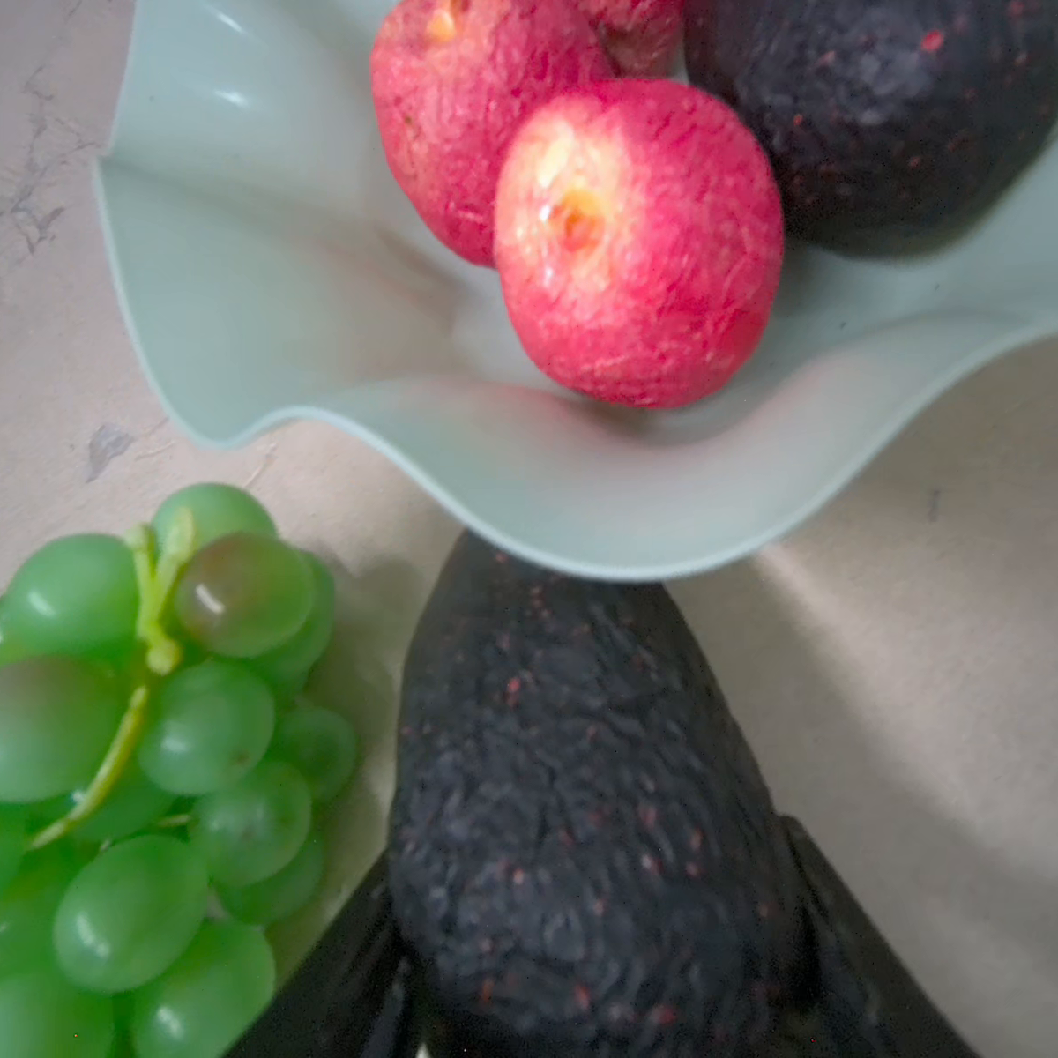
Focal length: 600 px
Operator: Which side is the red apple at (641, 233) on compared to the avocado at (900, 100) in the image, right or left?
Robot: Left.
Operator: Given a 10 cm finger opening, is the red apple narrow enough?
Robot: Yes.
